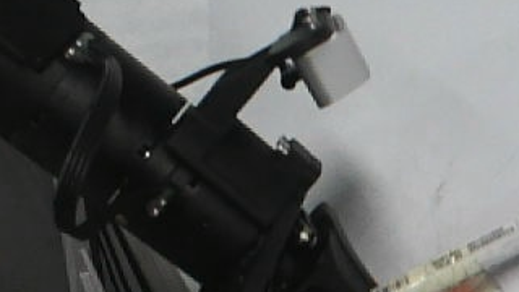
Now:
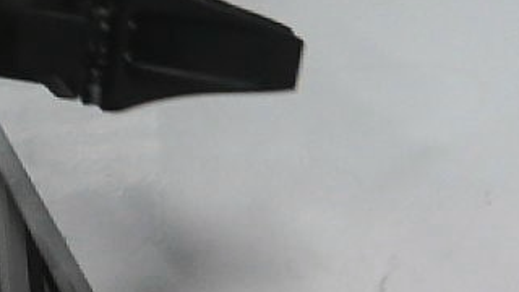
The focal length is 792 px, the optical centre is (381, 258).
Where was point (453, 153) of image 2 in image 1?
[518, 46]
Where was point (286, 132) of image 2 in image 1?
hidden
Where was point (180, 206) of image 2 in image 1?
hidden
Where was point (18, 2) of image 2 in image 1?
moved
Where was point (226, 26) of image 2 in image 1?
moved
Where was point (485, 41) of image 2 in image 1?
out of view
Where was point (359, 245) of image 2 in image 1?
[413, 151]
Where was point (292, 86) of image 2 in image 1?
moved
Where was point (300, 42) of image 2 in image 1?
moved
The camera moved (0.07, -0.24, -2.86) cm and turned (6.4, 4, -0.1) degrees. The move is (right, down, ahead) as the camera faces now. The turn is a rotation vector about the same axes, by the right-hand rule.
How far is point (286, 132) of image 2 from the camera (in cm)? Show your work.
In image 1: hidden, so can't triangulate
Depth by eye ~ 53.5 cm
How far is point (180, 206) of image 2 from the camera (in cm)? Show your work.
In image 1: hidden, so can't triangulate
Depth by eye ~ 55.2 cm
